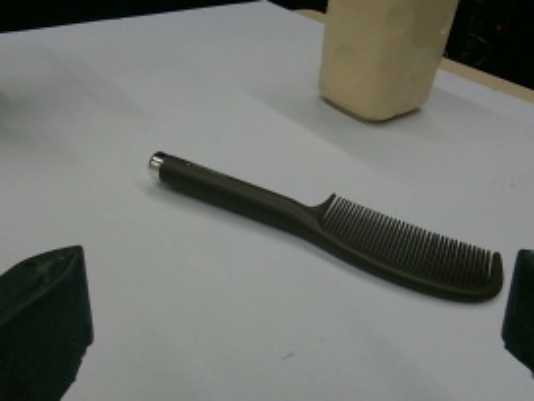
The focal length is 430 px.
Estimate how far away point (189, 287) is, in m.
0.221
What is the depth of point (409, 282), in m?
0.224
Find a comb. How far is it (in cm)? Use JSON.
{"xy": [446, 270], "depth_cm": 22.8}
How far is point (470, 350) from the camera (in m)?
0.199
